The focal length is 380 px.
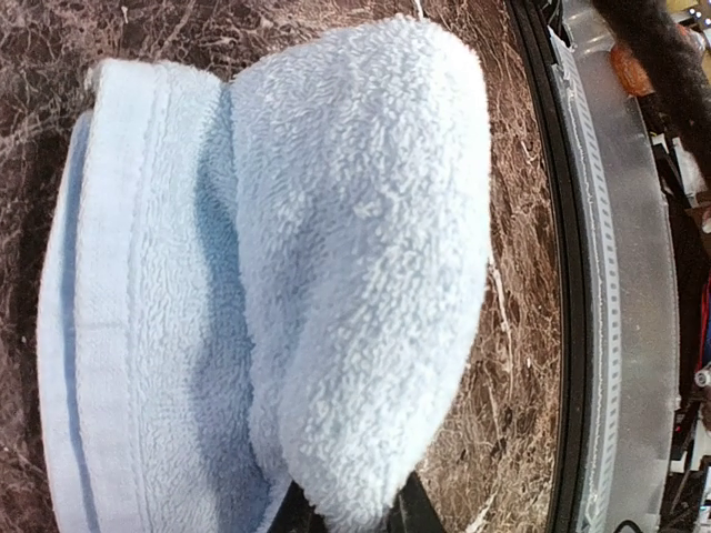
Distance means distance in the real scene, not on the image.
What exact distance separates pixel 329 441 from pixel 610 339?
290 mm

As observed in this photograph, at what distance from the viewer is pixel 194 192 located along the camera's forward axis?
3.34 inches

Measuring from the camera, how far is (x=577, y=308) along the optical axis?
23.0 centimetres

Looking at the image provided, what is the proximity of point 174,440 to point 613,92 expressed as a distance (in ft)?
2.021

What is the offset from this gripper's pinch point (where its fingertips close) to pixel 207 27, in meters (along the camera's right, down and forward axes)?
(-0.053, -0.141, 0.021)

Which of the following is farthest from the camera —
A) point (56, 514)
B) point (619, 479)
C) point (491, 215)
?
point (619, 479)

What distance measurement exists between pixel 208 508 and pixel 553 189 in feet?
0.852

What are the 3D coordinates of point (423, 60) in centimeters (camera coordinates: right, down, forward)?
(1.7, -4.4, 7.2)

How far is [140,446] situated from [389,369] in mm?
62

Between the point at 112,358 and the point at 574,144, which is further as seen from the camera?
the point at 574,144

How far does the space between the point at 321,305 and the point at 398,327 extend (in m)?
0.016

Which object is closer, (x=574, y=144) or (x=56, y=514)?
(x=56, y=514)

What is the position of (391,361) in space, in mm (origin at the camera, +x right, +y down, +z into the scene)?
(9, 18, 71)

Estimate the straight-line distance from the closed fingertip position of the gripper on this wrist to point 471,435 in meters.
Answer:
0.088

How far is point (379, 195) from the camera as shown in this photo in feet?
0.239

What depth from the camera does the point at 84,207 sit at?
0.219ft

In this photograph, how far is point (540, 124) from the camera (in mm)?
237

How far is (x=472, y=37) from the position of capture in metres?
0.209

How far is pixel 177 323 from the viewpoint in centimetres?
8.3

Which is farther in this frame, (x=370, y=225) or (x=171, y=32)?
(x=171, y=32)

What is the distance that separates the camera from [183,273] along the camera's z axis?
0.276 feet

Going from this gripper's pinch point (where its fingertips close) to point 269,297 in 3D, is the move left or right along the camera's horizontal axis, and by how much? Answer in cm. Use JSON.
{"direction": "left", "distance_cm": 1.9}

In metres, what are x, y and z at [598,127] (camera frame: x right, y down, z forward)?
(0.263, -0.146, 0.318)

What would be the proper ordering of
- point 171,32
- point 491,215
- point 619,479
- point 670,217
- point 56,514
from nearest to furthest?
point 56,514
point 171,32
point 491,215
point 619,479
point 670,217

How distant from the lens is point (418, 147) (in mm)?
72

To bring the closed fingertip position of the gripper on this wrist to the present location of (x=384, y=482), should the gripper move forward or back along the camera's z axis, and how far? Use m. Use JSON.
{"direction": "back", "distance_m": 0.023}

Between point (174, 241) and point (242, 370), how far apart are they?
36mm
